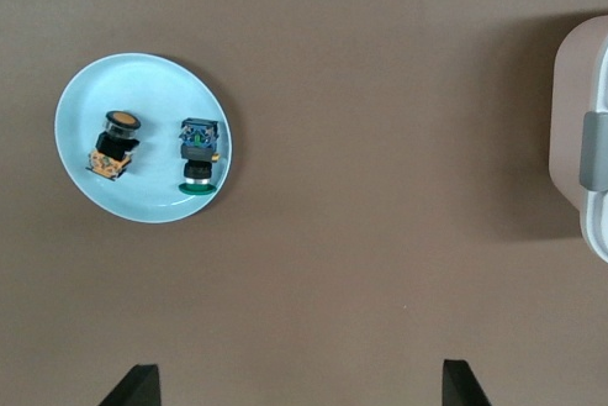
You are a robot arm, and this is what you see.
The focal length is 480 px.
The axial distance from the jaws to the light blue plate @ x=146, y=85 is 13.7 in.
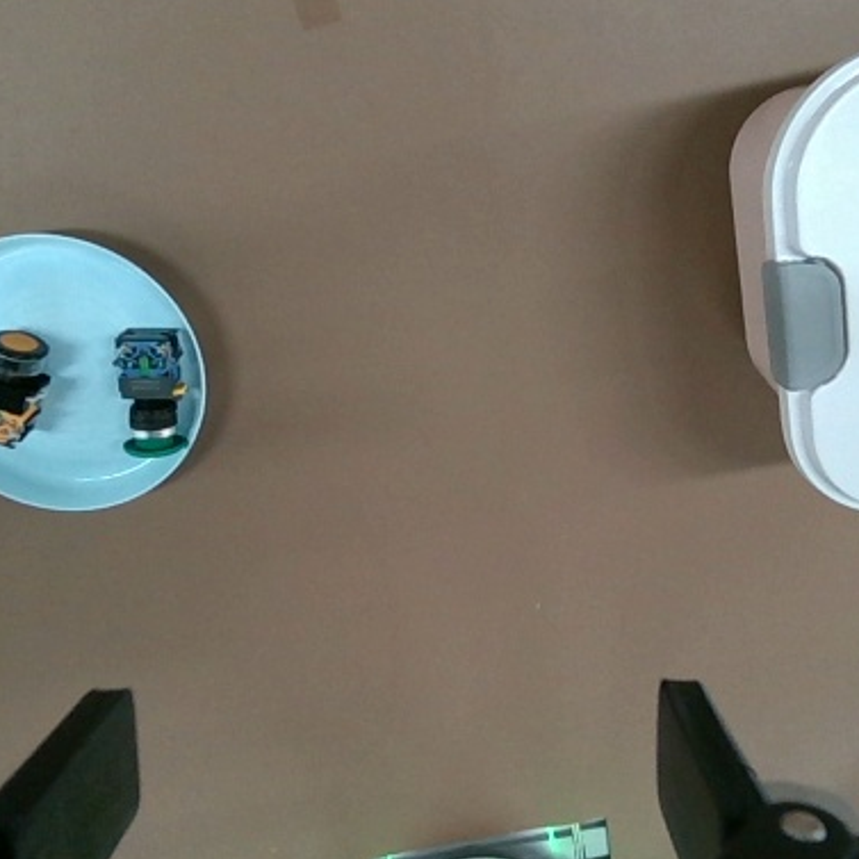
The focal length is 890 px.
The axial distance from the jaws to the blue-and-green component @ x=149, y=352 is 15.5 in.
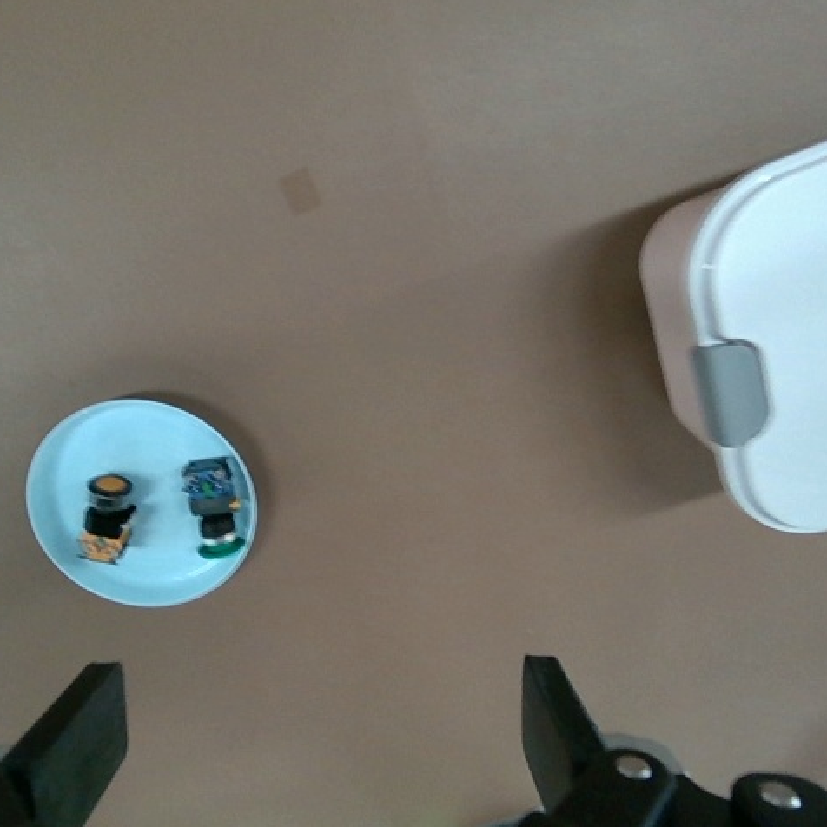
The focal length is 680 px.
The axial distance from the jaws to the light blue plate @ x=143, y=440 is 15.2 in.
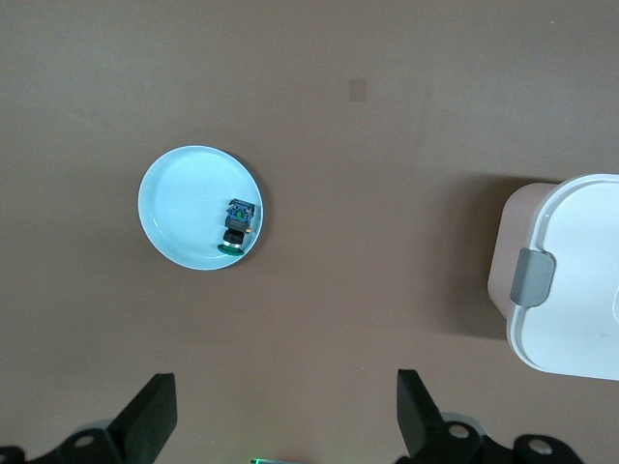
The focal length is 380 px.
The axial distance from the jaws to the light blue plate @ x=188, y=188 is 15.7 in.
